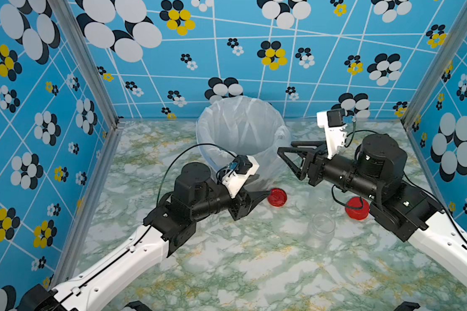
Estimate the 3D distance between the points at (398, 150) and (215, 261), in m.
0.599
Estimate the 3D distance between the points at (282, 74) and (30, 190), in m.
0.855
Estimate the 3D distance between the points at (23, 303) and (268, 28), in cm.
89.7
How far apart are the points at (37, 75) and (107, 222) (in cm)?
46.8
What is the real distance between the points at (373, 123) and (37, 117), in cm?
114.1
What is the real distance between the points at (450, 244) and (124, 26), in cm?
99.5
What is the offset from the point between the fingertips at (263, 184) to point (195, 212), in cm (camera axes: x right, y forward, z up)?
-14.6, -11.0, -4.2
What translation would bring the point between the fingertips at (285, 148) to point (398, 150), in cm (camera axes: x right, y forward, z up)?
15.9, -16.5, -0.3
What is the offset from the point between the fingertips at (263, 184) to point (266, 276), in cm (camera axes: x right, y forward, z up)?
1.7, 12.1, -26.8
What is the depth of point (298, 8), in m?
0.925
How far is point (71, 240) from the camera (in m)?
0.970
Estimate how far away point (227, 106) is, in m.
0.912
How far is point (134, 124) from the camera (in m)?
1.221
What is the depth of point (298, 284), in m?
0.839
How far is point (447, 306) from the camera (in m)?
0.801
